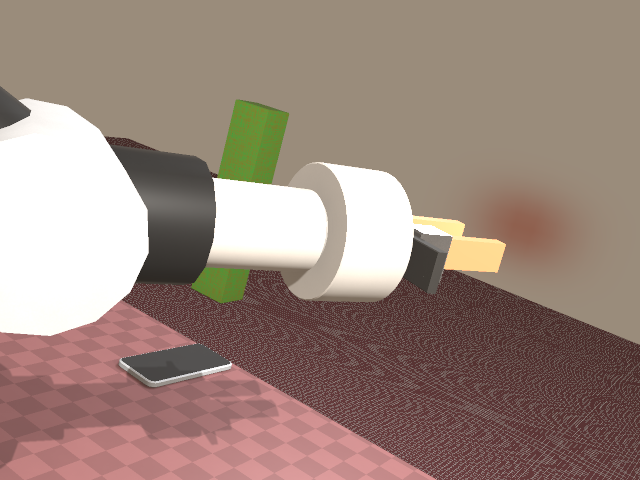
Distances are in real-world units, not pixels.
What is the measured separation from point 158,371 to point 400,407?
1995mm

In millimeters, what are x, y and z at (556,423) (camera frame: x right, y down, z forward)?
(963, 747, 3036)

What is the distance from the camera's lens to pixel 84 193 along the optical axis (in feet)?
0.935

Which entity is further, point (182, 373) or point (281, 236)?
point (182, 373)

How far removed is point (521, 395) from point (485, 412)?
1.181ft

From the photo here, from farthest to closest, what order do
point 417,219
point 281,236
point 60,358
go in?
point 60,358 > point 417,219 > point 281,236

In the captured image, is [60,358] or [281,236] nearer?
[281,236]

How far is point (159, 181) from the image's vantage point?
32.4 centimetres

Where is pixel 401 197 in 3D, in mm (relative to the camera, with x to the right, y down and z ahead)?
(43, -22, 390)

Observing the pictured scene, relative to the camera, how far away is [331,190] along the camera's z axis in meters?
0.379

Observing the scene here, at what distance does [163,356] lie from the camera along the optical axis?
954 millimetres

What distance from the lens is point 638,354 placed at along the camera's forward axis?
438.9cm

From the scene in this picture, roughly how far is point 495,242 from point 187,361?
60.9 cm

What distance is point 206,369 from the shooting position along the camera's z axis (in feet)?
3.121

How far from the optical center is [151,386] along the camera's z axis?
882 mm

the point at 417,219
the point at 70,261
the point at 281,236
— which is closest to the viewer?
the point at 70,261

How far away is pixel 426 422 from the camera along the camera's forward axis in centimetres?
271.9

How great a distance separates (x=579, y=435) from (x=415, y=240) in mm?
2883

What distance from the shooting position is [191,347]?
39.52 inches

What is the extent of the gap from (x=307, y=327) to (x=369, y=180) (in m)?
2.993

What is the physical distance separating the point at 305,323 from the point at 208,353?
2405 millimetres

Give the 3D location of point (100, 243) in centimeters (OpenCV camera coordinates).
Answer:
(-8.6, 0.1, 29.3)
